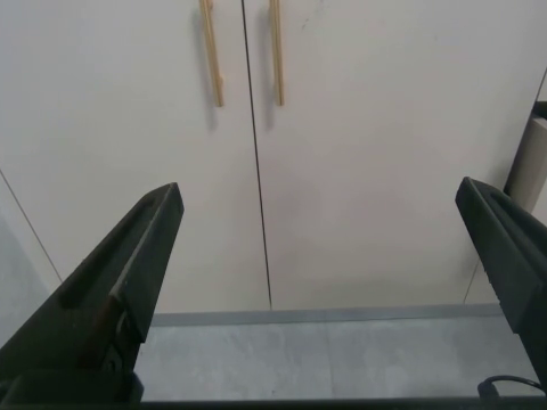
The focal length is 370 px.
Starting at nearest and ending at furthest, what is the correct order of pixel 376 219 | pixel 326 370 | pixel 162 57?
pixel 162 57 → pixel 376 219 → pixel 326 370

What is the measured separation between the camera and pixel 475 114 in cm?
50.5

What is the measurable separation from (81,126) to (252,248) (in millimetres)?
324

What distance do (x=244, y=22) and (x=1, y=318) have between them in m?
0.60

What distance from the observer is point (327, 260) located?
0.67m

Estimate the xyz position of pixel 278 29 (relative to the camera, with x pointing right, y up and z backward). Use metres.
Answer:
(0.006, 0.207, -0.433)

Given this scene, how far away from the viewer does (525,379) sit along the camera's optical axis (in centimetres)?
70.3

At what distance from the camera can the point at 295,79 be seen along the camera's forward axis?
48.4cm

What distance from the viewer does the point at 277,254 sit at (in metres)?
0.66

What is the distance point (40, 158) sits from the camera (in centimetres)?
56.5

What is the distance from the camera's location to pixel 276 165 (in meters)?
0.56

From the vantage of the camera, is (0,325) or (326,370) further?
(326,370)

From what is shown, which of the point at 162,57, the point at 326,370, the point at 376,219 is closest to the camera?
the point at 162,57

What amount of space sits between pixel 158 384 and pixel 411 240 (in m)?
0.58

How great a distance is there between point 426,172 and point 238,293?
412 mm

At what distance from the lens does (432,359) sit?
0.75m

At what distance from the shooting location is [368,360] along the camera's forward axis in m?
0.76

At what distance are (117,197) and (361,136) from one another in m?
0.39

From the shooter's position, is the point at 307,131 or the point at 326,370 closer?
the point at 307,131

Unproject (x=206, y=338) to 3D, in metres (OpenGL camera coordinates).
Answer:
(-0.147, -0.294, -0.814)

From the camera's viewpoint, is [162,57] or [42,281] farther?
[42,281]

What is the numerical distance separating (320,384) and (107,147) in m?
0.59

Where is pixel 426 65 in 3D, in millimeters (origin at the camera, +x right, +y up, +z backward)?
(199, 182, -469)
